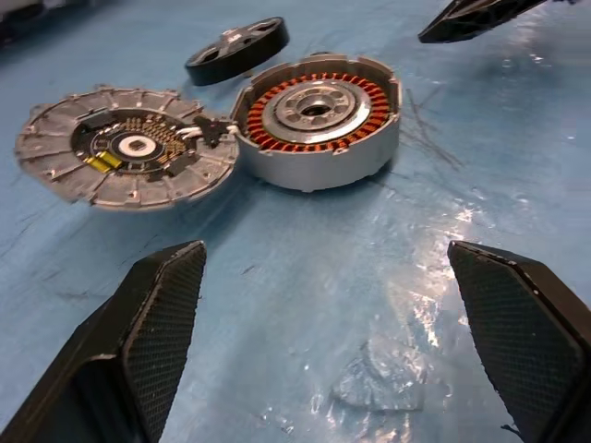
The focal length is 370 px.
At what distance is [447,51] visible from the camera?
0.838 feet

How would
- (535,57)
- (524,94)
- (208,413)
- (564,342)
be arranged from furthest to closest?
(535,57), (524,94), (208,413), (564,342)

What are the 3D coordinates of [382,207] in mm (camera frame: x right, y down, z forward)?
(42, -9, 175)

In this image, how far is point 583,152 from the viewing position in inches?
7.01

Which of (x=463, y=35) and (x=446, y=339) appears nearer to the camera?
(x=446, y=339)

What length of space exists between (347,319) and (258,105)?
0.127m

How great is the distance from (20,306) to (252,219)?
0.116 m

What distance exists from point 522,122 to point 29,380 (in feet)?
0.878

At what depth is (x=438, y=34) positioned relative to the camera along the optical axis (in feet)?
0.754

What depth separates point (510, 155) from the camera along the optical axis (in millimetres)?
184

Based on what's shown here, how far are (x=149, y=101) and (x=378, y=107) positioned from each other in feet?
0.365

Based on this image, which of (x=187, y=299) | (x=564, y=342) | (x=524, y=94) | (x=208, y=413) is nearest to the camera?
(x=564, y=342)

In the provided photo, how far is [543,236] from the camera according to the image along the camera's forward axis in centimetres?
15.1

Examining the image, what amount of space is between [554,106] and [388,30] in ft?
0.472

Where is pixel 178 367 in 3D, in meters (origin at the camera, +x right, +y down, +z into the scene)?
(-0.026, 0.032, 0.081)

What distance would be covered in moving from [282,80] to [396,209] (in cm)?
10.8

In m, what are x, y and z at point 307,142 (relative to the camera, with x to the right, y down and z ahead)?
(0.006, -0.039, 0.173)

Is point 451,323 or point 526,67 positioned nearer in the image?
point 451,323

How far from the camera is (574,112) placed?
199mm

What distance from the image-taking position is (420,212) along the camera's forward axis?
0.555ft

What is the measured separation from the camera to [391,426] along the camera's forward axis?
11.6 cm

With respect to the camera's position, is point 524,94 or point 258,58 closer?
point 524,94

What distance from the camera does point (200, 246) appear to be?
96 mm
